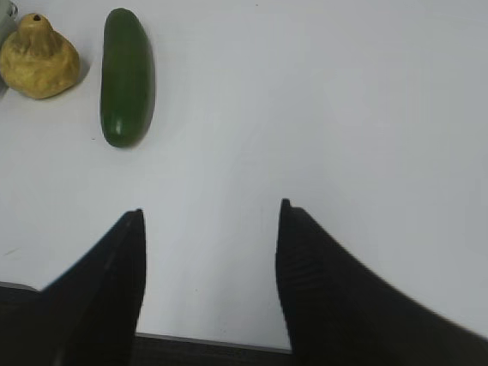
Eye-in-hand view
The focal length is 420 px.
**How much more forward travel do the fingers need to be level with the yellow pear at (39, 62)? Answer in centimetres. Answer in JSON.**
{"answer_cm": 30.0}

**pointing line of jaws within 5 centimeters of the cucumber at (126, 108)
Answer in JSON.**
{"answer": false}

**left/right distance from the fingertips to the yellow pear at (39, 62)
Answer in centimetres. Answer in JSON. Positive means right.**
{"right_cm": -15.6}

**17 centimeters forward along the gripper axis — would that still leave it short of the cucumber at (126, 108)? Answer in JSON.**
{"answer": true}

